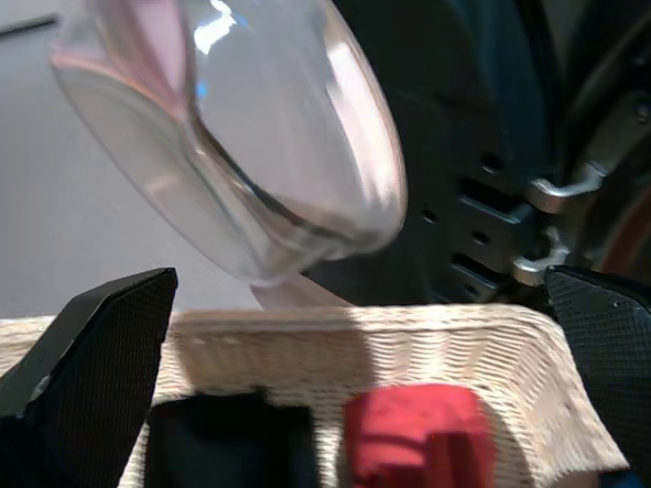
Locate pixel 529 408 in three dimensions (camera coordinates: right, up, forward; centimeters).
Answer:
(13.3, -10.7, 28.0)

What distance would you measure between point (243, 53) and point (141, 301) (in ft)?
0.534

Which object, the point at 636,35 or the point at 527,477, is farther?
the point at 527,477

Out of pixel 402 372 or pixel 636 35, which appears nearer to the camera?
pixel 636 35

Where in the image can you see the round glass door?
(250,142)

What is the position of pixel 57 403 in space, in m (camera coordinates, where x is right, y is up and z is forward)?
(-0.040, -0.024, 0.063)

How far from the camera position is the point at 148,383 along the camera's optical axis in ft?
0.292

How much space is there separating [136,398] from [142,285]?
2.2 cm

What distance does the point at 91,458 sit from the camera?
0.070 metres

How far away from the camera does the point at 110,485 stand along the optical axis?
0.074 m

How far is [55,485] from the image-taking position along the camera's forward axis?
0.062m

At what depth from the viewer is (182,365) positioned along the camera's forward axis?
0.286 m

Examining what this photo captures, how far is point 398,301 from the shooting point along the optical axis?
34.5 cm

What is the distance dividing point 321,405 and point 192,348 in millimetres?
95

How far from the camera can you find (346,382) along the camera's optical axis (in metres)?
0.295

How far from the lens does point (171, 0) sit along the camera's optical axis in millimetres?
209

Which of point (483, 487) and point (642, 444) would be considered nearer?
point (642, 444)

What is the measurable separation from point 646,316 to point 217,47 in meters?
0.210
